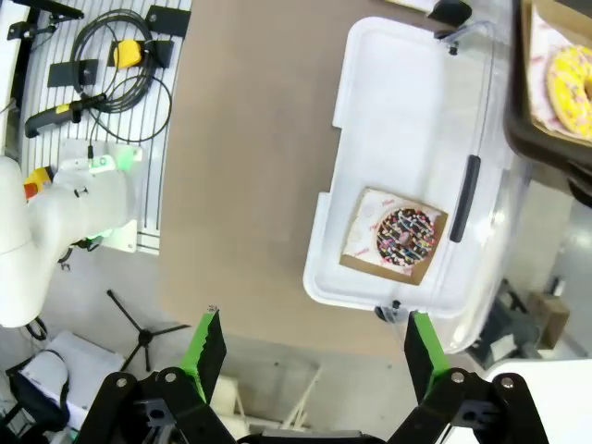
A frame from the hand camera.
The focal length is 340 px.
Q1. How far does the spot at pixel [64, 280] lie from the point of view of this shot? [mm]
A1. The spot at pixel [64, 280] sits about 1587 millimeters away.

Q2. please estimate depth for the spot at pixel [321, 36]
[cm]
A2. Somewhere near 45.0 centimeters.

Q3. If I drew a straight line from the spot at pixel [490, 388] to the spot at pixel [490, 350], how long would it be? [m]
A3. My estimate is 1.364 meters.

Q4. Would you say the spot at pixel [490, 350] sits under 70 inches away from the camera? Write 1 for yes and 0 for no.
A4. 1

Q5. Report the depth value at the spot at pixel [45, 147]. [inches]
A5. 25.1 inches, roughly.

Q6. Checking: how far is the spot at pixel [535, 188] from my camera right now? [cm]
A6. About 136.5 centimeters.

